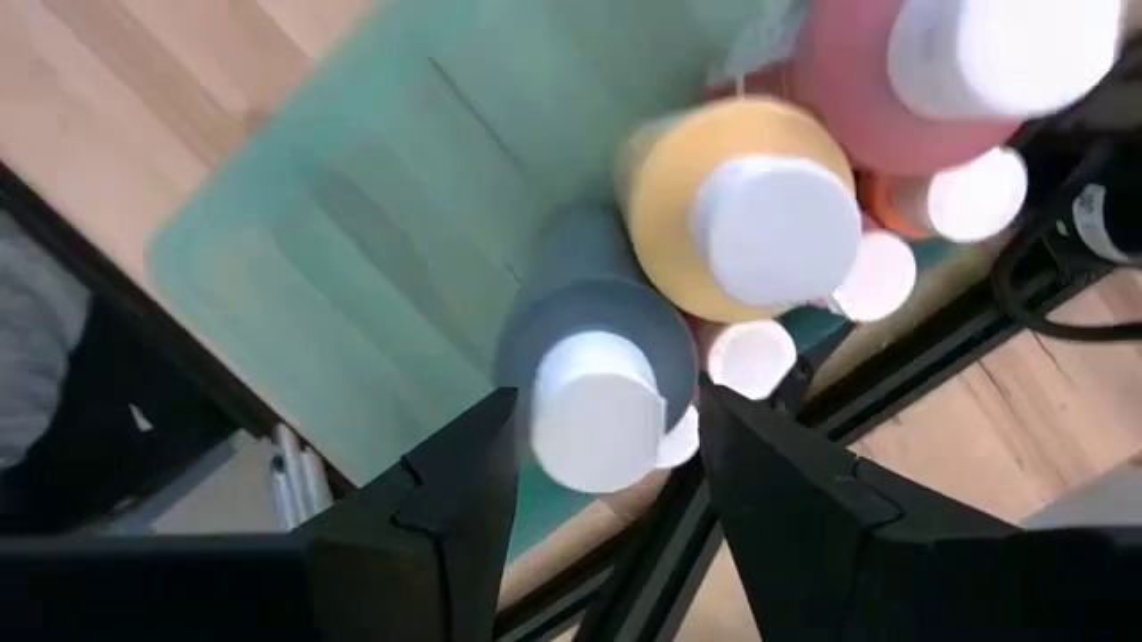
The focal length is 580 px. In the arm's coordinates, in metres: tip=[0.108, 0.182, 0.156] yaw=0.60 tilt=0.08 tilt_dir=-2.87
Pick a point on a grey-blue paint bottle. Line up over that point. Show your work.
Grey-blue paint bottle: at (579, 323)
Where the gripper would land: (624, 412)
Offset right in the picture ≈ -0.010 m
Offset up in the picture ≈ 0.009 m
Picture right, in the arm's axes = (cos(yaw), sin(yaw)) = (cos(0.60), sin(0.60)) = (0.825, 0.565)
Picture up, in the arm's axes = (-sin(yaw), cos(yaw)) = (-0.565, 0.825)
Move = offset right · picture right + offset up · picture up = -0.010 · (0.825, 0.565) + 0.009 · (-0.565, 0.825) = (-0.013, 0.002) m
Goal = tip + move = (0.108, 0.182) + (-0.013, 0.002) = (0.095, 0.184) m
Length of the move = √((-0.013)² + 0.002²) = 0.013 m
Lined up to begin with (within 0.02 m)? 0.013 < 0.02, so yes
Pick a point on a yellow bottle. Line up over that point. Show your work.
Yellow bottle: at (705, 198)
Where the gripper would land: (624, 412)
Offset right in the picture ≈ 0.014 m
Offset up in the picture ≈ 0.039 m
Picture right, in the arm's axes = (cos(yaw), sin(yaw)) = (cos(0.60), sin(0.60)) = (0.825, 0.565)
Picture up, in the arm's axes = (-sin(yaw), cos(yaw)) = (-0.565, 0.825)
Move = offset right · picture right + offset up · picture up = 0.014 · (0.825, 0.565) + 0.039 · (-0.565, 0.825) = (-0.010, 0.040) m
Goal = tip + move = (0.108, 0.182) + (-0.010, 0.040) = (0.098, 0.222) m
Length of the move = √((-0.010)² + 0.040²) = 0.041 m
Lined up to begin with (within 0.02 m)? 0.041 ≥ 0.02, so no
